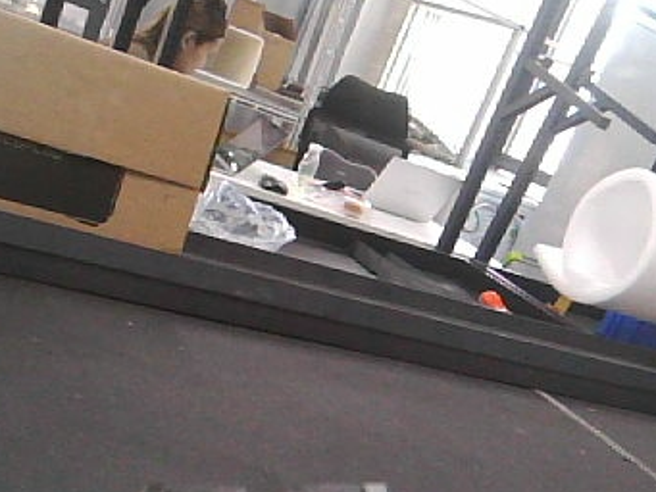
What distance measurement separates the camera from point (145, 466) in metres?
0.761

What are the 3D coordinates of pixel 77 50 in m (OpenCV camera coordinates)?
(-0.269, -0.210, 1.010)

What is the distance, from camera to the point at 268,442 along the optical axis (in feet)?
2.961

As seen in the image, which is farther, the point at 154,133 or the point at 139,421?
the point at 154,133

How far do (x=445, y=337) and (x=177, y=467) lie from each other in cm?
65.7

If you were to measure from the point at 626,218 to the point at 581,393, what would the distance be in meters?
0.880

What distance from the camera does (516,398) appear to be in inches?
53.45

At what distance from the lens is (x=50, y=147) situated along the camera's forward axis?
1.034 meters

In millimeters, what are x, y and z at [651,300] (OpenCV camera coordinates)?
(699, 121, 2145)

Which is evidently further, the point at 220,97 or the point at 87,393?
the point at 220,97

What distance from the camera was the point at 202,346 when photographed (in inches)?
42.94

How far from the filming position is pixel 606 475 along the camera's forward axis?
1189 mm

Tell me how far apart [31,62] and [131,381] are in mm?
359

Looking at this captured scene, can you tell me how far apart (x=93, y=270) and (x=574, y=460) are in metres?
0.633

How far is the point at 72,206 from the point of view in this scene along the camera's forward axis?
106.3cm

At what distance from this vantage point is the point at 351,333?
4.212 ft

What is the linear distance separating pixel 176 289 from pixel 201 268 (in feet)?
0.136

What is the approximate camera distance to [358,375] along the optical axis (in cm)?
119.8

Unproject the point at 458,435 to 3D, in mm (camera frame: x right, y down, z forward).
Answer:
(153, 224, 1132)

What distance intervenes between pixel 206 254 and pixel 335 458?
545 millimetres
